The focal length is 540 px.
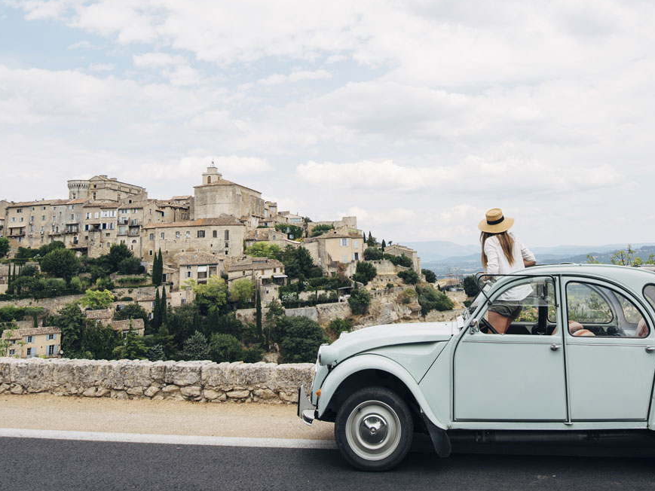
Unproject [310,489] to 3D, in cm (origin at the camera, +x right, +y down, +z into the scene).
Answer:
(-10, 177, 401)

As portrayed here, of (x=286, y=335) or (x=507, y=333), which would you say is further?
(x=286, y=335)

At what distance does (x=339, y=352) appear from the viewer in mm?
4592

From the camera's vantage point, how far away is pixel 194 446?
16.8 ft

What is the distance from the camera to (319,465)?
14.8ft

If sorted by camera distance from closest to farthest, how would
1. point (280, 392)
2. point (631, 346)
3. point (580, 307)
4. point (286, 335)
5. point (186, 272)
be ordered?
point (631, 346), point (580, 307), point (280, 392), point (286, 335), point (186, 272)

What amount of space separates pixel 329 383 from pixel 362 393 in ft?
0.90

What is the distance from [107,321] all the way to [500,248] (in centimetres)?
7075

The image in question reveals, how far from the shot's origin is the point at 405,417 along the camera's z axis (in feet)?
14.0

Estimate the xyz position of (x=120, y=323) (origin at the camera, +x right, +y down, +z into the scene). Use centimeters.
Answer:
(-2388, 930, 6913)

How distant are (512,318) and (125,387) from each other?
4.94m

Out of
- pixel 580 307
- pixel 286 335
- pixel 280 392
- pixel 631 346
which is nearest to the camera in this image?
pixel 631 346

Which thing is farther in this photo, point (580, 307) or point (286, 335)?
point (286, 335)

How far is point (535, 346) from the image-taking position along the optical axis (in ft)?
13.2

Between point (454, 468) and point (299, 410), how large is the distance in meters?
1.39

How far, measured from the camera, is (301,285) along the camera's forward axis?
79.2 metres

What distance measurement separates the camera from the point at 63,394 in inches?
289

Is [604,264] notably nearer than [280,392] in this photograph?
Yes

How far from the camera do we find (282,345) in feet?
214

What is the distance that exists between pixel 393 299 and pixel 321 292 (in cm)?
1015

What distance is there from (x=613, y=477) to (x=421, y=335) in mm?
1823

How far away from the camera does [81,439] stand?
5.49 m

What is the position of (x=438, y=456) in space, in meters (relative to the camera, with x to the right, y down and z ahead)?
(0.96, 1.82, 4.58)
